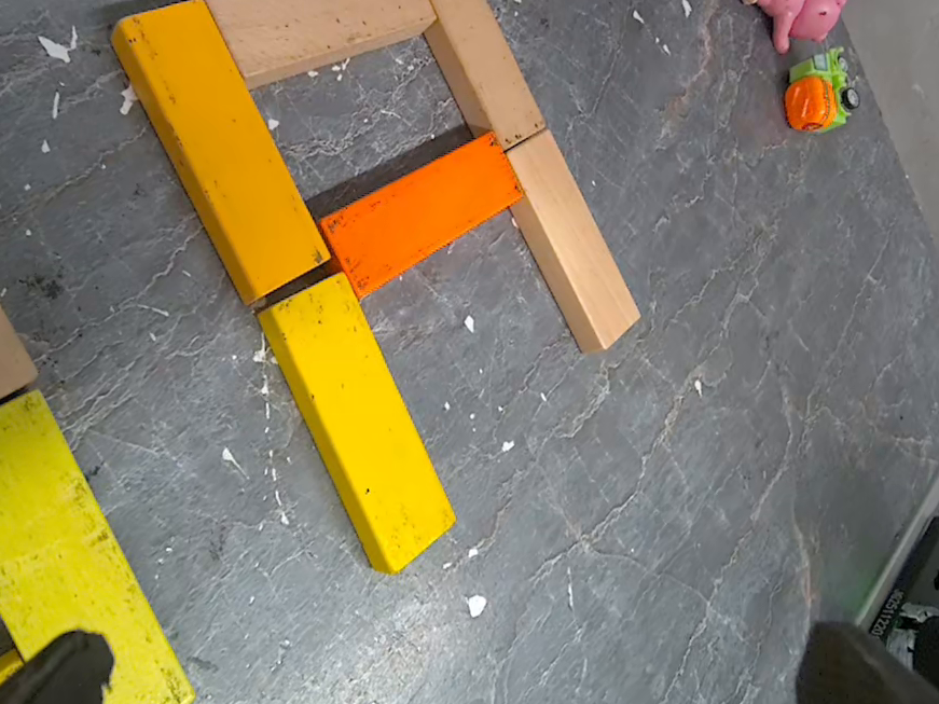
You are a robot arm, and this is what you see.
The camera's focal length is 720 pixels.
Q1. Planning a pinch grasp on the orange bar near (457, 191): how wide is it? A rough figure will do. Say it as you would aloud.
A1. Three centimetres

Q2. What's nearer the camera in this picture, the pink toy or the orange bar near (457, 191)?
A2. The orange bar

